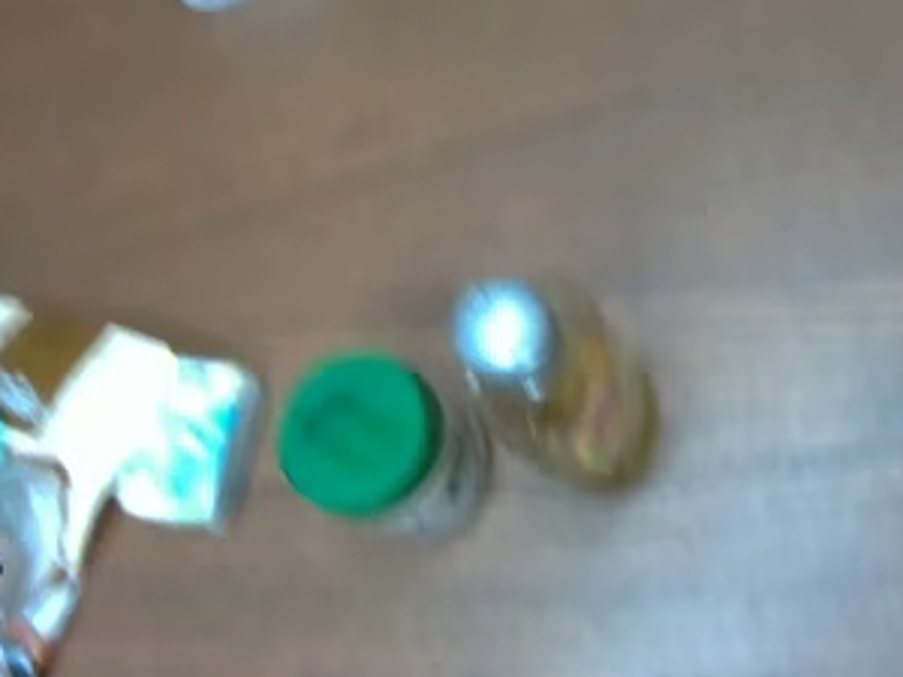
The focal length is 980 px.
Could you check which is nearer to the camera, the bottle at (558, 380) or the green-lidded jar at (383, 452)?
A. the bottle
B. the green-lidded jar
A
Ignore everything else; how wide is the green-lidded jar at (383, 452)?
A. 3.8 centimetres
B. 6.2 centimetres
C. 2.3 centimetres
B
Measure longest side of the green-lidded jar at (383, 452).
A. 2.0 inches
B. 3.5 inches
B
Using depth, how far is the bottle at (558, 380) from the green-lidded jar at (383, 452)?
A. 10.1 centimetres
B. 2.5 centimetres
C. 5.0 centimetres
A
